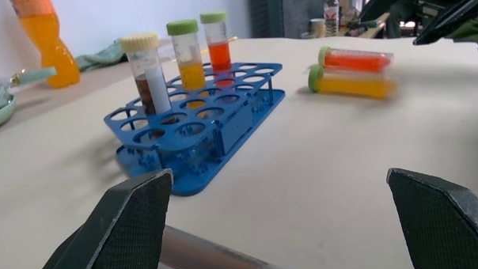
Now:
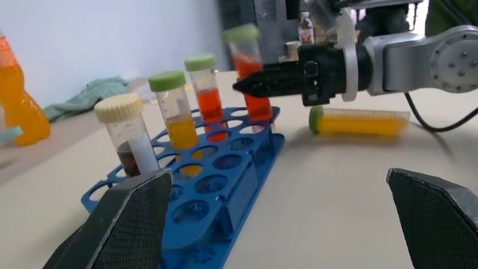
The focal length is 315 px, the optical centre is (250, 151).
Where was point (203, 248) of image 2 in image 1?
[199, 165]
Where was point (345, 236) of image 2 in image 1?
[316, 165]
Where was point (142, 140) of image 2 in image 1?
[156, 70]
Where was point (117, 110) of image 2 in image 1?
[137, 41]
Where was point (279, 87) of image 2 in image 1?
moved
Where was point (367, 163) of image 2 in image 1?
[352, 116]
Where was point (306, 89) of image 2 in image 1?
moved
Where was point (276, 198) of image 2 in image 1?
[267, 137]
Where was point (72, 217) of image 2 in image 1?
[96, 139]
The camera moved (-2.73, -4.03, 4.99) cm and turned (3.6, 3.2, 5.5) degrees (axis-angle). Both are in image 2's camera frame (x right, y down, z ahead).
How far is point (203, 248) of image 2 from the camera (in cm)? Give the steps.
Same point in image 1: (199, 165)
Lens distortion: small
Corrected for the turn = (199, 165) rotated by (-3.6, -3.2, -5.5) degrees = (183, 191)
Parallax in y = 191 - 248 = -57 px
Pixels from centre = 191 - 151 = 40 px
Depth = (focal length * move down - pixels from centre * move ahead) / parallax = (315 * (-4.03) - 40 * 4.99) / (-57) = (-1269.45 - 199.6) / (-57) = -1469.05 / (-57) = 25.8 cm
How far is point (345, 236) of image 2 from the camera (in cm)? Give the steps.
Same point in image 1: (316, 165)
Lens distortion: small
Corrected for the turn = (316, 165) rotated by (-3.6, -3.2, -5.5) degrees = (300, 179)
Parallax in y = 179 - 236 = -57 px
Pixels from centre = 179 - 151 = 28 px
Depth = (focal length * move down - pixels from centre * move ahead) / parallax = (315 * (-4.03) - 28 * 4.99) / (-57) = (-1269.45 - 139.72) / (-57) = -1409.17 / (-57) = 24.7 cm
